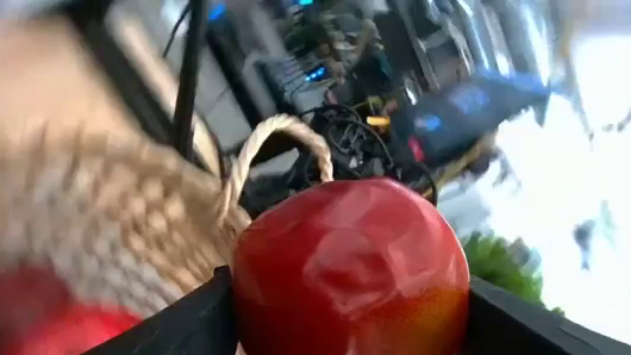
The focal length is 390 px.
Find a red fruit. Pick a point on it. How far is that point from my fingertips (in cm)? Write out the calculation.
Where the fingertips would meet: at (347, 282), depth: about 10.9 cm
Red fruit: at (351, 272), depth: about 8.2 cm
Forward = object depth - fingertip depth = 8.2 - 10.9 = -2.7 cm
Right of the fingertips: about -0.2 cm
Down from the fingertips: about -0.7 cm
Distance = sqrt(forward^2 + right^2 + down^2) = sqrt((-2.7)^2 + (-0.2)^2 + (-0.7)^2) = 2.8 cm
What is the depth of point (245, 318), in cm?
9.0
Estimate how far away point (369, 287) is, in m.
0.081
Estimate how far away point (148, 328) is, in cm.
6.9
